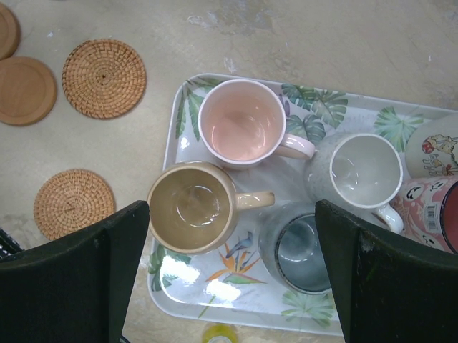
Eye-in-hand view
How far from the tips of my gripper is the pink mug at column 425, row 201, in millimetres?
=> 227 millimetres
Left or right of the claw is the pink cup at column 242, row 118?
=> Right
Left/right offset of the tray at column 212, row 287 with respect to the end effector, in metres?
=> Left by 0.03 metres
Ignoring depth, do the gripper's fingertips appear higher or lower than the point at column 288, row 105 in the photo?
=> Lower
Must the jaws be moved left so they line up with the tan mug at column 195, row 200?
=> Yes
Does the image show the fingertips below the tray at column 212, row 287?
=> No
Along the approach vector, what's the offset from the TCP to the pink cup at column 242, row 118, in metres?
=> 0.20 metres
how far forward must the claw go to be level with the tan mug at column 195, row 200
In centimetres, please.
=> 11 centimetres
